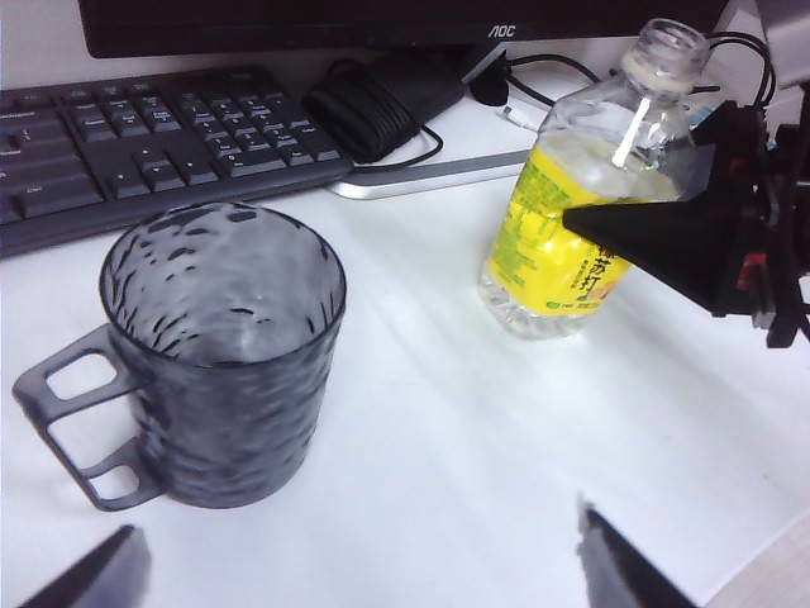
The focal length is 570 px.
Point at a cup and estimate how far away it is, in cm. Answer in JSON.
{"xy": [223, 294], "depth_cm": 24.3}
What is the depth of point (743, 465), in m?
0.31
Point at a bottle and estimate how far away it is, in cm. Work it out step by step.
Location: (614, 142)
Opposite edges: (496, 316), (700, 36)
Size in pixels = √((700 − 496)² + (316 − 36)²) = 346 px
Physical size ≈ 17.0 cm
Depth = focal length × physical size ÷ size in pixels = 570 × 17.0 ÷ 346 = 28.0 cm
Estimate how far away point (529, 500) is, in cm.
26.5
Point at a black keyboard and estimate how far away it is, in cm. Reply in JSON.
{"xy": [99, 155], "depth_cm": 32.8}
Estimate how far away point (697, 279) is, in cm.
25.8
